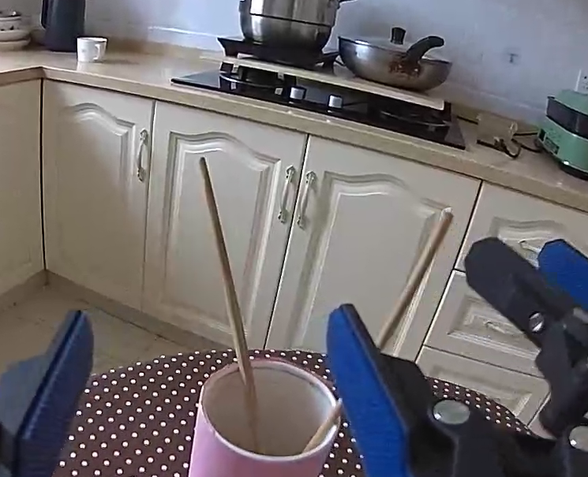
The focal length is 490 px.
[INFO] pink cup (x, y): x=254, y=463
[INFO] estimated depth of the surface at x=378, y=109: 1205 mm
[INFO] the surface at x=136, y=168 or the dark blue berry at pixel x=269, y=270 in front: no dark blue berry in view
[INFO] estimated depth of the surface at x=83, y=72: 1200 mm
